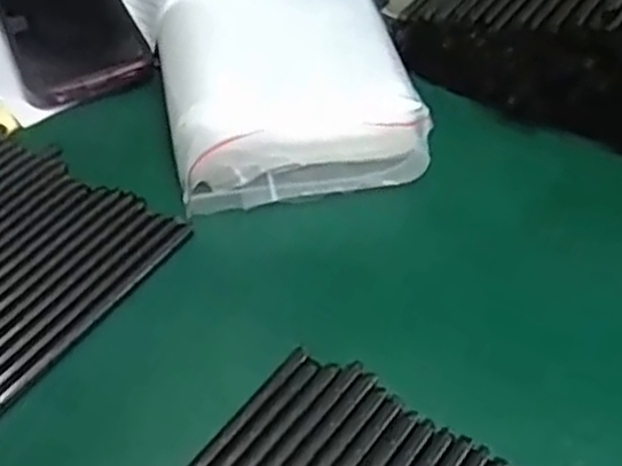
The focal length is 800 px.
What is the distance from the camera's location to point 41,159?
1.496 feet

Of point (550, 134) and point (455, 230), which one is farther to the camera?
point (550, 134)

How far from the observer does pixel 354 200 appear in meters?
0.435

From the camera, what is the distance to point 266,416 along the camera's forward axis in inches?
13.36

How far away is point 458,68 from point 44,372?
0.296 m

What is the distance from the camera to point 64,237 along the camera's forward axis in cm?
41.0

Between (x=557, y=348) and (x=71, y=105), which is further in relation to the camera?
(x=71, y=105)

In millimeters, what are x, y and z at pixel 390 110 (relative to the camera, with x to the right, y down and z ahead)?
(43, -66, 433)

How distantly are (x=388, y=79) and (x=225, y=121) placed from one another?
95 mm

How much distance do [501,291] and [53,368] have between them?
220 millimetres

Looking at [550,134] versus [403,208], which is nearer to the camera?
[403,208]

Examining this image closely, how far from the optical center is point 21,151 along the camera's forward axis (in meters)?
0.460

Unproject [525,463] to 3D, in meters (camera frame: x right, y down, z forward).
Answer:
(0.088, 0.094, 0.328)

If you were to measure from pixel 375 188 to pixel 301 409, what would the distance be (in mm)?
144

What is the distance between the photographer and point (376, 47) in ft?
1.542

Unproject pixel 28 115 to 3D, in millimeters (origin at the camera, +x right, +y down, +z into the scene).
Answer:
(-174, -73, 488)

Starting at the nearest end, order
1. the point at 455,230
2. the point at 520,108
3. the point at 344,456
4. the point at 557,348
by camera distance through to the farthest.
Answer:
the point at 344,456
the point at 557,348
the point at 455,230
the point at 520,108

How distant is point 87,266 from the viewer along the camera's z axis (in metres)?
0.399

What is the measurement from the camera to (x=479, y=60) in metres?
0.477

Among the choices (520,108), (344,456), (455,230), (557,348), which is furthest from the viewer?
(520,108)

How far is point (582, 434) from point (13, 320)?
264 mm

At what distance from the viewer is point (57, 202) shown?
0.429 metres

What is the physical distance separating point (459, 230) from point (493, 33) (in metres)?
0.124
